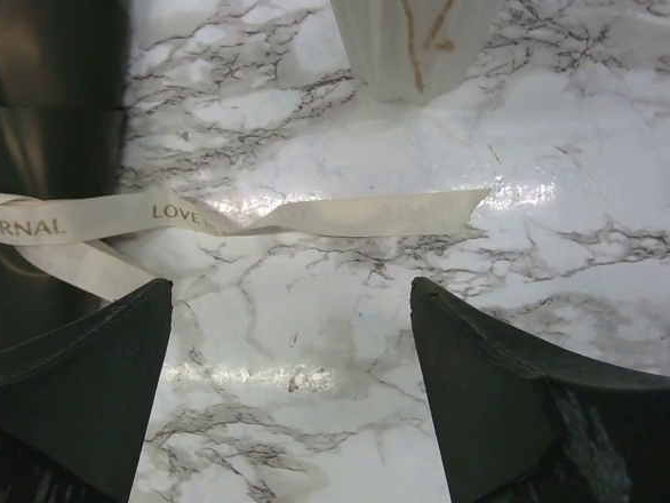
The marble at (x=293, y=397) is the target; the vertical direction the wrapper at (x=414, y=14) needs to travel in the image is down.
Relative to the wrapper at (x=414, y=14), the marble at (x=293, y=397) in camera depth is farther.
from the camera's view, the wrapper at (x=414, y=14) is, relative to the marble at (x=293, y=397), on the right.
